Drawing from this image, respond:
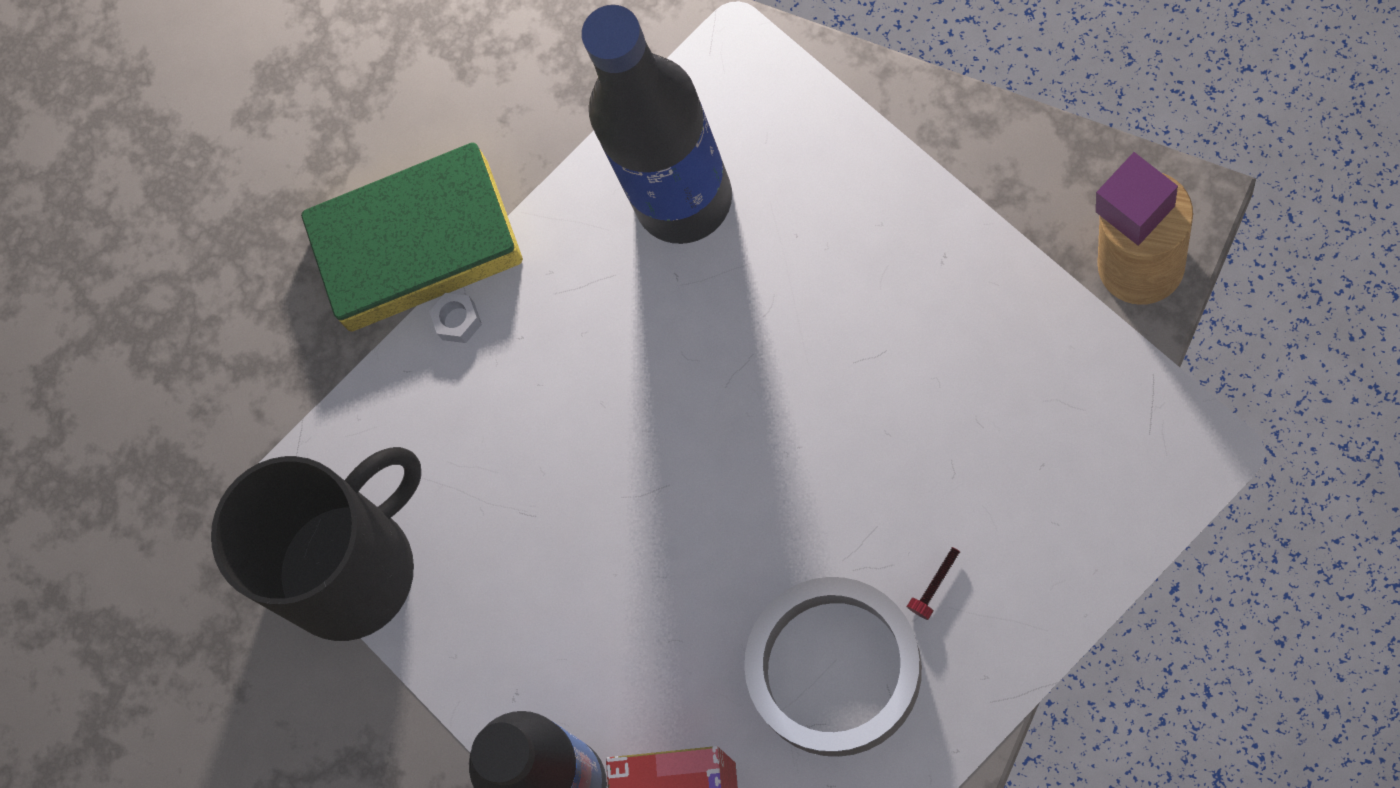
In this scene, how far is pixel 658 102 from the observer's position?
47.22 inches

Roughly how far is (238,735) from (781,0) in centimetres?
128.2

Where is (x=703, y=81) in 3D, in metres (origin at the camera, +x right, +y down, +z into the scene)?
(0.002, -0.190, 1.384)

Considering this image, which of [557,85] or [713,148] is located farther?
[557,85]

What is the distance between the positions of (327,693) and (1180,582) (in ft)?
3.526

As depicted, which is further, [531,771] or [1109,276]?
[1109,276]

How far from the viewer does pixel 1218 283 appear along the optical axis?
2229mm

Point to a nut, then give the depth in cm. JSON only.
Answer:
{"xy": [452, 304], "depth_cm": 135.9}

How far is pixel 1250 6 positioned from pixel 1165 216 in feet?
3.795

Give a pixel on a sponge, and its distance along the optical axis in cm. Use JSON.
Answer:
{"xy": [411, 237], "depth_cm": 135.3}

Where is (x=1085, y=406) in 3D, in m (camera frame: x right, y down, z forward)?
(0.219, 0.007, 1.292)

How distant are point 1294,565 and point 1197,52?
1.751 feet

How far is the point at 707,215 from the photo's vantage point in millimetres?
1330

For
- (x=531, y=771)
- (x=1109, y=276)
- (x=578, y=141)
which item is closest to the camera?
(x=531, y=771)

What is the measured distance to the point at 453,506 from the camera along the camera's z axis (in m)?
1.332

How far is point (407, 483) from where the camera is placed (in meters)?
1.299

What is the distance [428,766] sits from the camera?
4.239 ft

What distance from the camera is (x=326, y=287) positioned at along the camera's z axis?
1353 millimetres

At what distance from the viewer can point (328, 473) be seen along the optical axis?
1229 mm
